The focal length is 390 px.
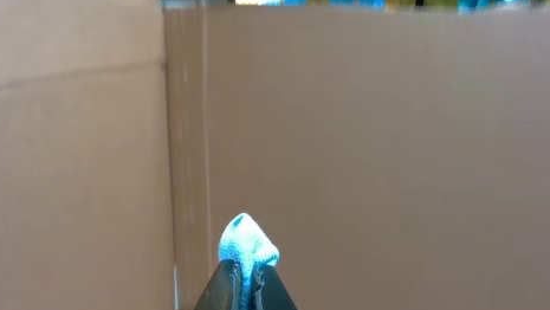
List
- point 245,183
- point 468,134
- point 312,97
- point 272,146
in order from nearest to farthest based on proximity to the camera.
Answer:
point 468,134 → point 312,97 → point 272,146 → point 245,183

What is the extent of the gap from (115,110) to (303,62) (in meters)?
0.36

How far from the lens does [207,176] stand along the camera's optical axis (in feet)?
2.79

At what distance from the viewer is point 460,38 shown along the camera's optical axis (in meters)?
0.60

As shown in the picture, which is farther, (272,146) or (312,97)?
(272,146)

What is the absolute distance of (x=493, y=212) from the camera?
2.182ft

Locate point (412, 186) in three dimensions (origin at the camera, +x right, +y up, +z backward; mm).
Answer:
(241, -55, -697)

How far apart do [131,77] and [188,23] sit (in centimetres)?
15.8

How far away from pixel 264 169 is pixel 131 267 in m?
0.36

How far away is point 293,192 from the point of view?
784 millimetres

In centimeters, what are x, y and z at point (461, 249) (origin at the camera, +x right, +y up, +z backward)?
(32.8, -16.5, -70.2)

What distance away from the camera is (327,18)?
0.66m

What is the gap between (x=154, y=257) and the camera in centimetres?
90.1

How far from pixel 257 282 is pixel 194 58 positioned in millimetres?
745

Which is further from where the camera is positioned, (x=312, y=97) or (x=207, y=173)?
(x=207, y=173)

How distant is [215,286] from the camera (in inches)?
3.05

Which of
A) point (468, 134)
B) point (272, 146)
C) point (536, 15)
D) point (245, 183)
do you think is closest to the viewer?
point (536, 15)

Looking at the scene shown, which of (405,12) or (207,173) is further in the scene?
(207,173)

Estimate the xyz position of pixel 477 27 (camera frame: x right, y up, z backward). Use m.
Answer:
(0.302, 0.191, -0.588)

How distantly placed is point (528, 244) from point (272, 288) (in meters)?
0.73

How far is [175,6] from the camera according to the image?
0.75 m

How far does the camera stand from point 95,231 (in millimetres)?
704

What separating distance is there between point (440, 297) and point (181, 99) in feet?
2.11
